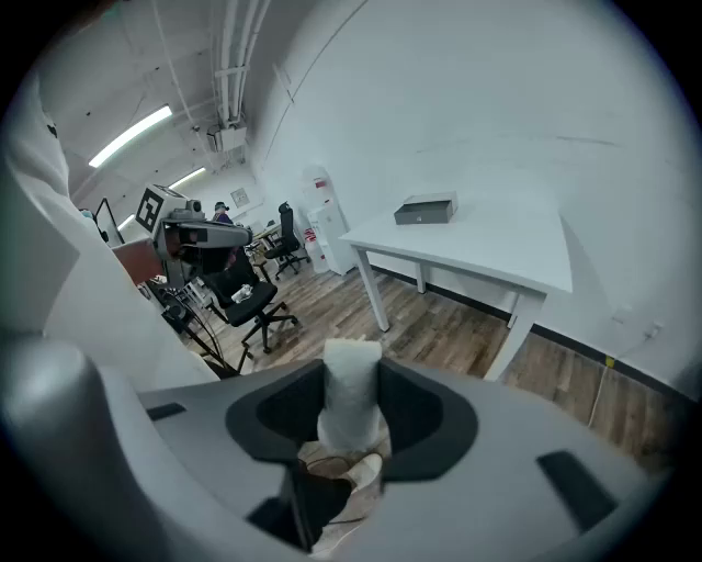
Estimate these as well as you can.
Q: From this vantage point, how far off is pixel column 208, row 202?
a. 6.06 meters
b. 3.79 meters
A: b
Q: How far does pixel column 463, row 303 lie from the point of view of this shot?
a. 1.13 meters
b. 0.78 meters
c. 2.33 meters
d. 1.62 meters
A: a
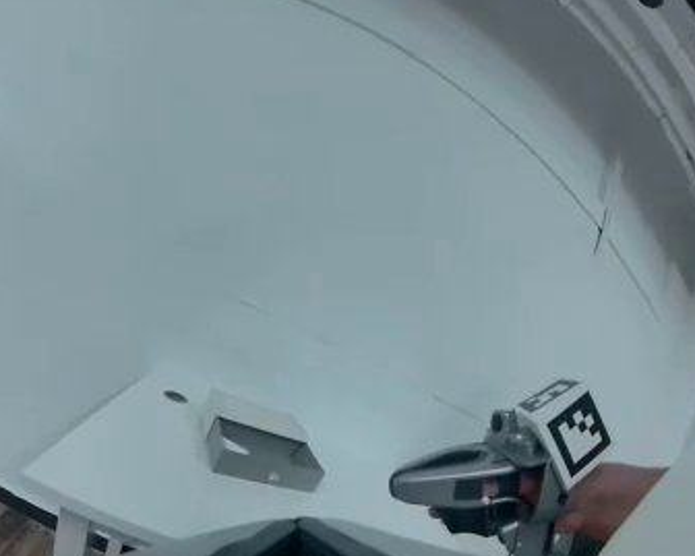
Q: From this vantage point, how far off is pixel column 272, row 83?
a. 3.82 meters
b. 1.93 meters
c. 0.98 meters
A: c
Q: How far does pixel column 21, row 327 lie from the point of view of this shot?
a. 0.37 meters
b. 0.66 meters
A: b
